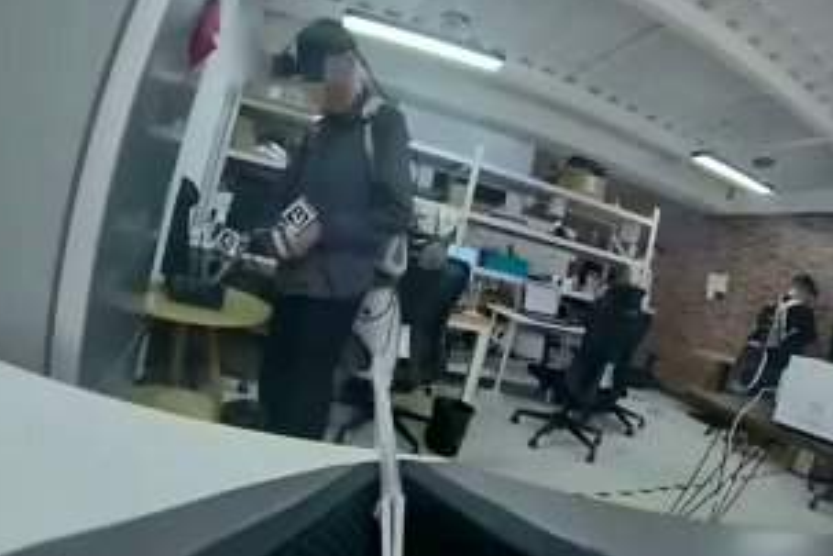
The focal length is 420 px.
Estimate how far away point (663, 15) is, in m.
2.05
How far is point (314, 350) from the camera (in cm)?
126.0
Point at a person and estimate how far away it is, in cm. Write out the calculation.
Position in the image: (336, 205)
Edges: (270, 222), (400, 240)
Size in pixels = sqrt((400 - 270)**2 + (240 - 222)**2) = 131 px
Real size ~ 38.9 cm
Distance = focal length * real size / size in pixels = 420 * 38.9 / 131 = 124.7 cm
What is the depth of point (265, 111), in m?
3.20
